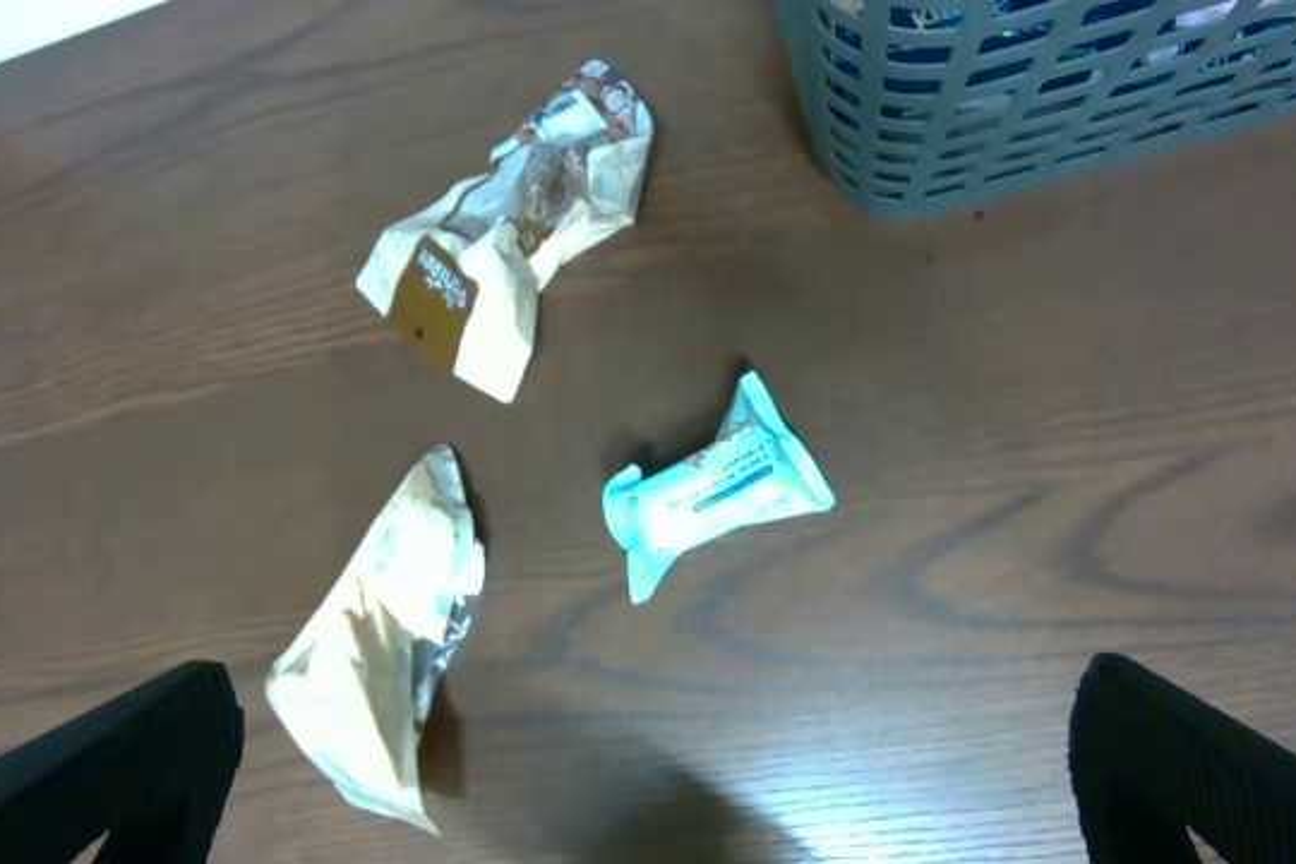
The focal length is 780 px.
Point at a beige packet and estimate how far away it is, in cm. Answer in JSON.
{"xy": [356, 673], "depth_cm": 42.3}
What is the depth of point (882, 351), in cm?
45.4
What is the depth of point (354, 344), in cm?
53.3
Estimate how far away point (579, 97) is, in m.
0.499
